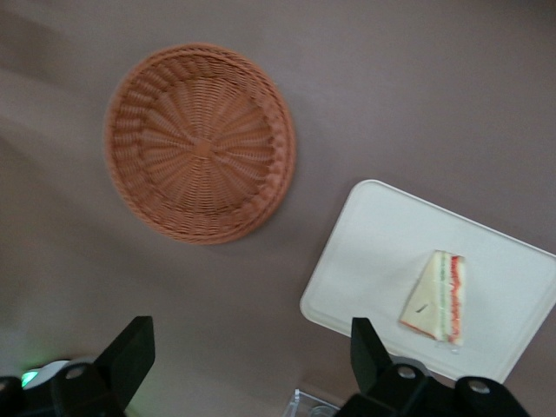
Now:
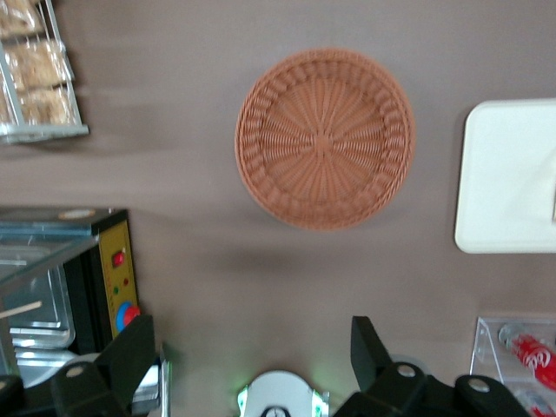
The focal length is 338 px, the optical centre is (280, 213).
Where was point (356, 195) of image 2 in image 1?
[220, 215]
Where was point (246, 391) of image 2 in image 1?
[37, 372]
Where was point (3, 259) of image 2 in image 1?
out of view
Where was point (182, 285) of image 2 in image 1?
[13, 231]
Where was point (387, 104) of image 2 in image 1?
[278, 138]
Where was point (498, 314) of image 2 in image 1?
[316, 392]
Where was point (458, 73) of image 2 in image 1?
[363, 140]
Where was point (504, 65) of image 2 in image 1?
[407, 152]
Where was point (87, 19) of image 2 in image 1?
out of view
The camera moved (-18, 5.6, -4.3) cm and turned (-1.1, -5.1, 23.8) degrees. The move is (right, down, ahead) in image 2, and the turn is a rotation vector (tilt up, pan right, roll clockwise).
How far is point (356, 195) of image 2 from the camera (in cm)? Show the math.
In image 1: (220, 215)
Lens distortion: small
Without the rotation = (220, 215) rotated by (1.1, 5.1, -23.8) degrees = (254, 226)
Shift in x = 254 - 356 = -102 px
Pixels from centre = 254 - 280 = -26 px
Depth = (focal length * move right - pixels from centre * move ahead) / shift = (338 * (-18) - (-26) * (-4.3)) / (-102) = (-6084 - 111.8) / (-102) = -6195.8 / (-102) = 60.7 cm
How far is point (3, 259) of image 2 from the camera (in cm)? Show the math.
In image 1: out of view, so can't triangulate
Depth by eye ~ 45.8 cm
